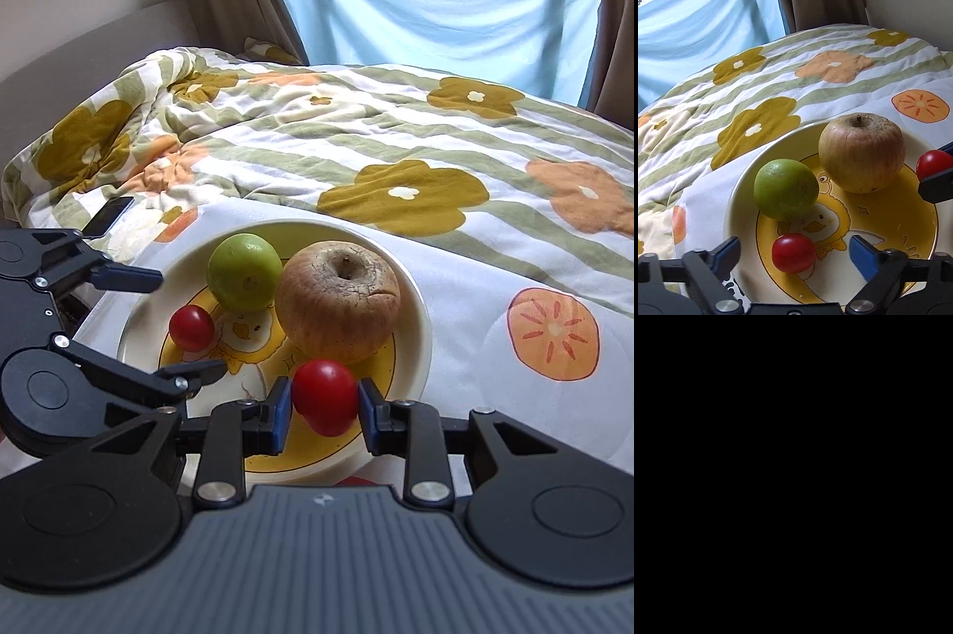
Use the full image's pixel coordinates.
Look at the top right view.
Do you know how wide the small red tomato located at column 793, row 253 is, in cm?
3.3 cm
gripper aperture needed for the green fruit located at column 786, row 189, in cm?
5.4 cm
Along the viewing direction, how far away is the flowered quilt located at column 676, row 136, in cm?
71.3 cm
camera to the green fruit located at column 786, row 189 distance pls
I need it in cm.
17.4 cm
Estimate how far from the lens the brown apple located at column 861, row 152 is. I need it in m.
0.157 m
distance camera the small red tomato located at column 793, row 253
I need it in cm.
16.0 cm
